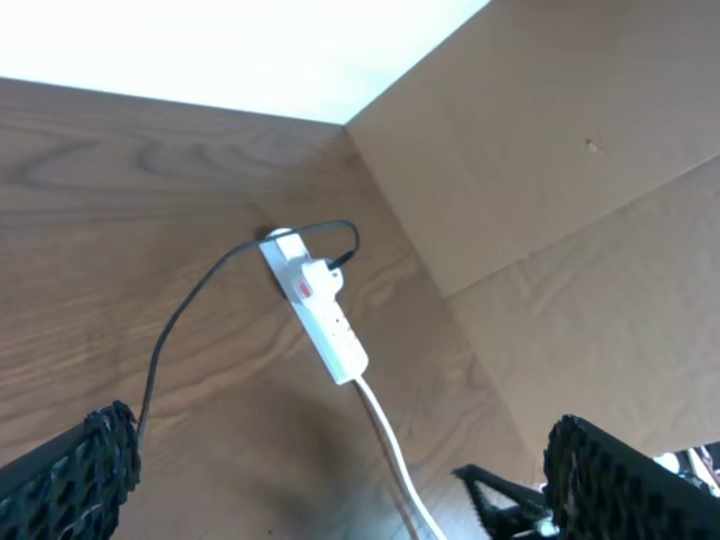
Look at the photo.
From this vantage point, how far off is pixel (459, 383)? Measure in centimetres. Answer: 87.0 centimetres.
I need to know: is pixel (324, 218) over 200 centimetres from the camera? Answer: Nope.
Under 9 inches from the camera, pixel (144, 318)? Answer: Nope.
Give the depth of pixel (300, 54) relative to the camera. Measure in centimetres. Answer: 69.2 centimetres.
